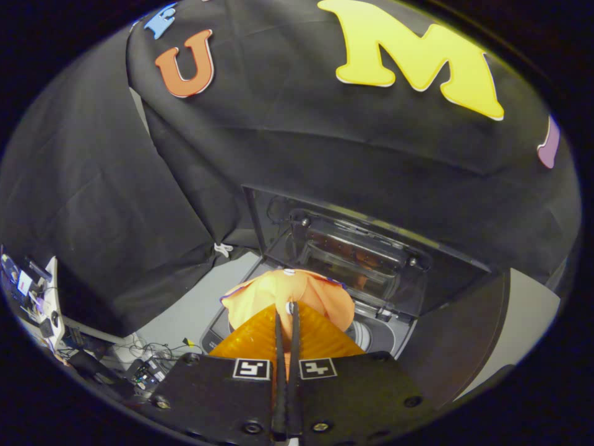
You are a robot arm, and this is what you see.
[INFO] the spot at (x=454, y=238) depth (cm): 51.2
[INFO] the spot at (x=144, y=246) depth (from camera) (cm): 87.9
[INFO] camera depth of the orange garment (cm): 13.8
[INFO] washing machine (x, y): (x=383, y=337)
